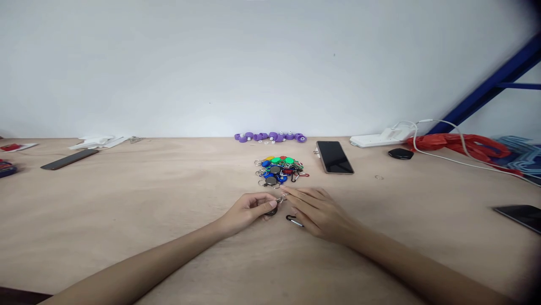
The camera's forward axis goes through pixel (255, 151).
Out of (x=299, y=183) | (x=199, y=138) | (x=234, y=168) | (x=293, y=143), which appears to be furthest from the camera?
(x=199, y=138)

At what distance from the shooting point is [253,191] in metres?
0.351

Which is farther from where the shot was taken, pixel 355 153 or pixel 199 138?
pixel 199 138

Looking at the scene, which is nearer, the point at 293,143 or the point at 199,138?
the point at 293,143

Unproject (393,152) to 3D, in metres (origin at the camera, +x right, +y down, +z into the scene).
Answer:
(0.482, 0.005, 0.458)

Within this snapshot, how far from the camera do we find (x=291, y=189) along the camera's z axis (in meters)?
0.268

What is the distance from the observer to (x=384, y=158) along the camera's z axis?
0.442m

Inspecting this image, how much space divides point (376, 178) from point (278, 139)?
0.351 metres

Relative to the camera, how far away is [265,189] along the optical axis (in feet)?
1.163

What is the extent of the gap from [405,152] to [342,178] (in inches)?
11.17

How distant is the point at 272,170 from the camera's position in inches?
14.74

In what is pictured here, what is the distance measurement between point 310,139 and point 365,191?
33.3 cm

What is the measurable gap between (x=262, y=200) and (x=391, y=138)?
0.603 m

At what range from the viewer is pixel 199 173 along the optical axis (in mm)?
418

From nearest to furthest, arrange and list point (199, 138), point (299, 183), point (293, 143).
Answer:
point (299, 183) → point (293, 143) → point (199, 138)

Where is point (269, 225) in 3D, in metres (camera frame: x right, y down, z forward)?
(0.028, 0.201, 0.268)

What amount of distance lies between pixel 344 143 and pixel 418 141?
0.208 metres

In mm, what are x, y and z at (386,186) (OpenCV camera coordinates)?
(345, 123, 346)

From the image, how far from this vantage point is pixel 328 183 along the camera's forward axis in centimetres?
36.0

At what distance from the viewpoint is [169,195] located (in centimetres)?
35.2

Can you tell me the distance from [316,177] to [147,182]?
0.507 metres

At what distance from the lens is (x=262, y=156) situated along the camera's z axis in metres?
0.486
